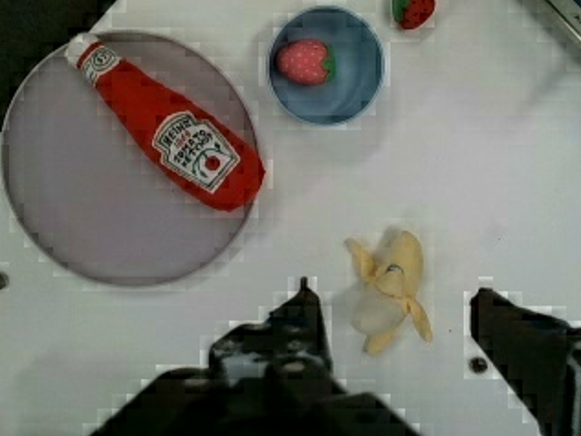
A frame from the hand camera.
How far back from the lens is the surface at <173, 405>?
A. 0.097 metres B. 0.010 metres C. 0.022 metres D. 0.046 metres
A

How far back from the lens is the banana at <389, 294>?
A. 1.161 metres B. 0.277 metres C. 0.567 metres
C

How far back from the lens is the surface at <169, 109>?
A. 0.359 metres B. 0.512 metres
B

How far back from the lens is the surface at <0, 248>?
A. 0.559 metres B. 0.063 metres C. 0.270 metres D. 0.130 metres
A

